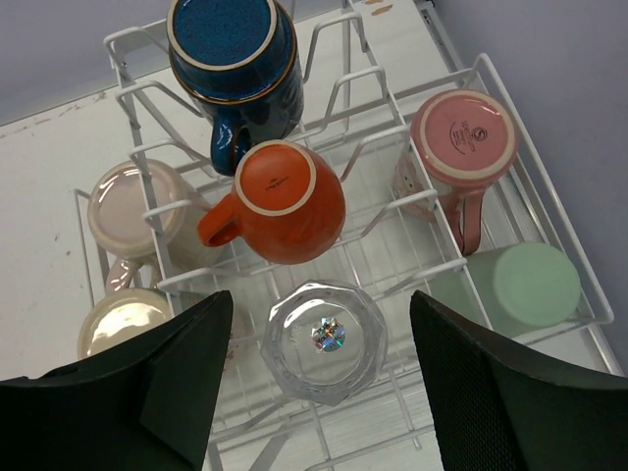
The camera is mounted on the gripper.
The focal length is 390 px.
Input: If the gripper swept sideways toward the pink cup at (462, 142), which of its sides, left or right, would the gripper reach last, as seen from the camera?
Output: right
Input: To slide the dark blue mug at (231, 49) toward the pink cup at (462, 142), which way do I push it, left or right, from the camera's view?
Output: right
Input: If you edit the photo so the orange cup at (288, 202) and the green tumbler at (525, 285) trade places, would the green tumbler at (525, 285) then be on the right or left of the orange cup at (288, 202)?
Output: left
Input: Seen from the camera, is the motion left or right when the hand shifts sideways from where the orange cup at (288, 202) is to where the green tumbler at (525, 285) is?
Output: right
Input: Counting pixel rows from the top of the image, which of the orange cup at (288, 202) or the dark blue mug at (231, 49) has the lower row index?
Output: the dark blue mug
